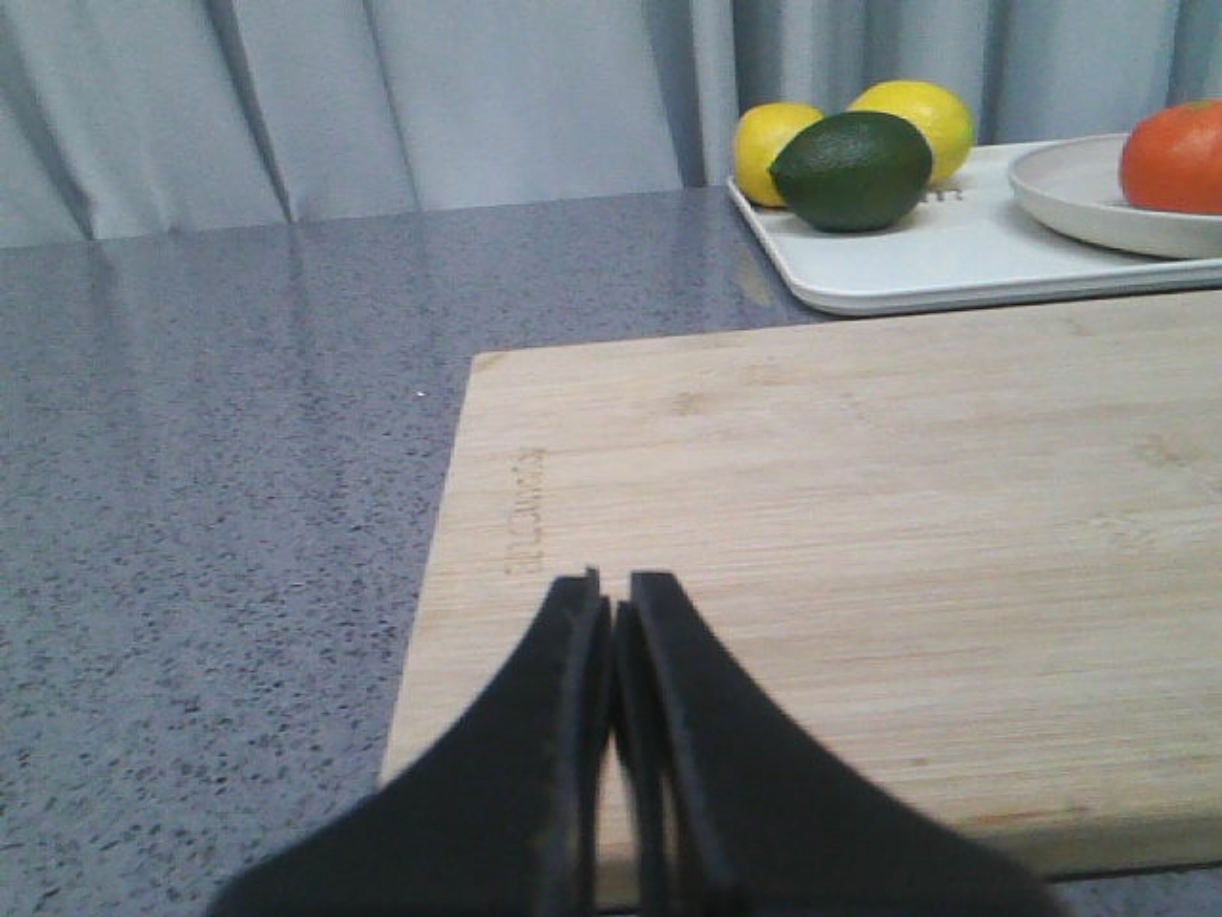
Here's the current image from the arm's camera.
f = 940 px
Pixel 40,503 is 0.000 m above the work surface.
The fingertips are 0.076 m off the work surface.
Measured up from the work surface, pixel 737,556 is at 0.016 m.
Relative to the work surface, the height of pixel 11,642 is 0.000 m.
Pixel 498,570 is 0.017 m above the work surface.
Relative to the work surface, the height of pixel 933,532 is 0.015 m.
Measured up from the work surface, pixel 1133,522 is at 0.015 m.
